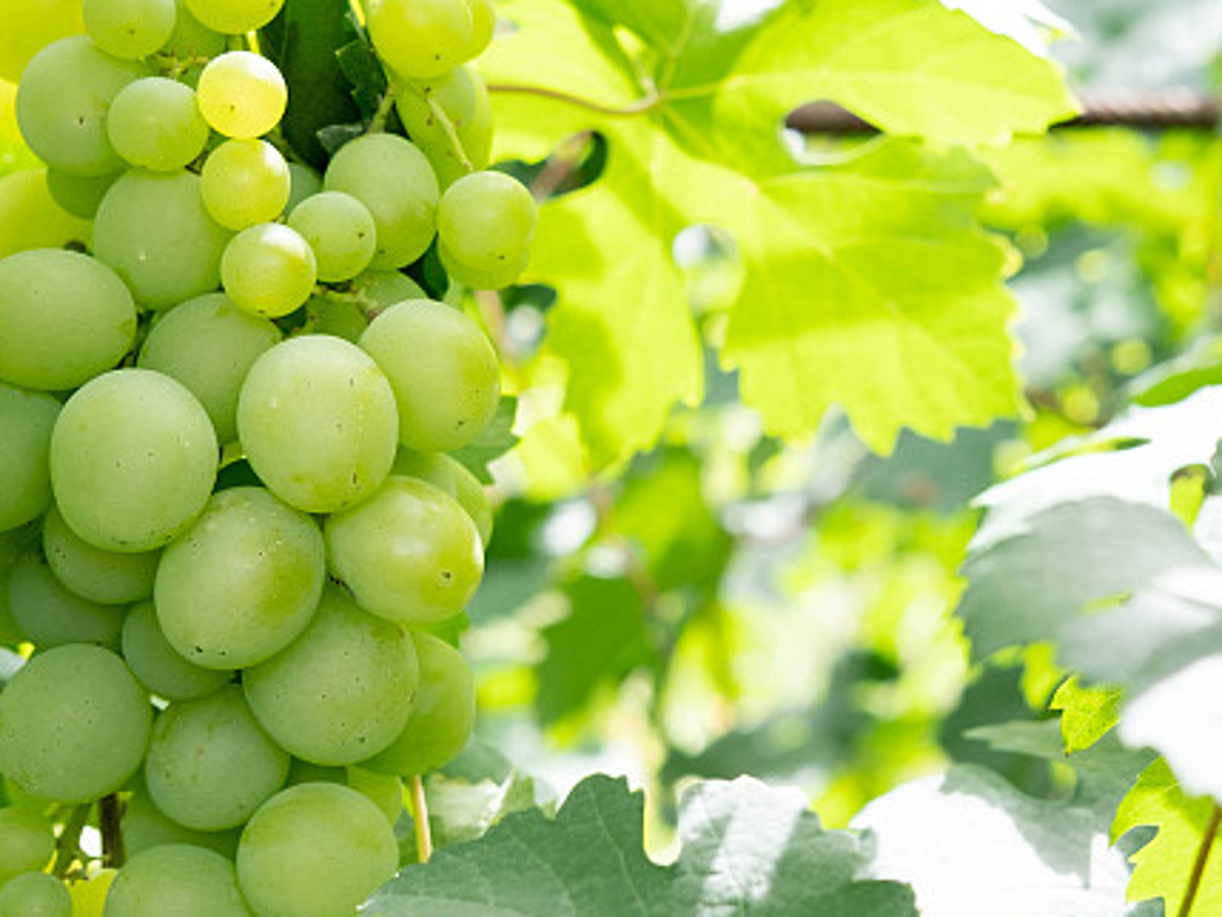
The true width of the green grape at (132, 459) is 1 inch.
